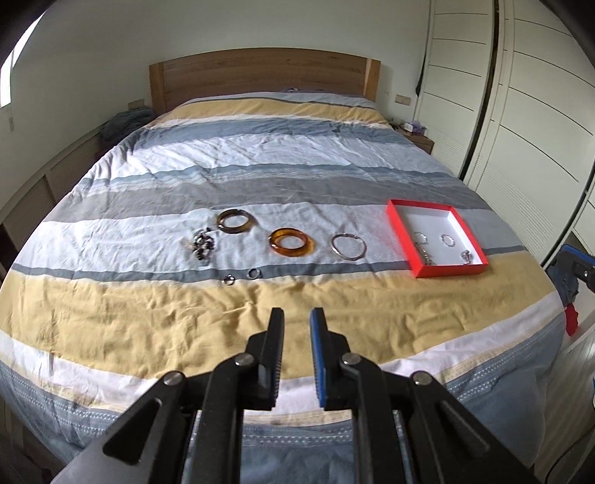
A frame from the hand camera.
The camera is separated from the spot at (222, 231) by 18 in.
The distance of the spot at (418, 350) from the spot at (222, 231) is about 16 in.
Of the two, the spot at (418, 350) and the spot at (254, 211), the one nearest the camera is the spot at (418, 350).
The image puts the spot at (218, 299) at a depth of 13 in.
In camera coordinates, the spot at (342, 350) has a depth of 3 in.
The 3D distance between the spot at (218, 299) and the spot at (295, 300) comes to 5 in.
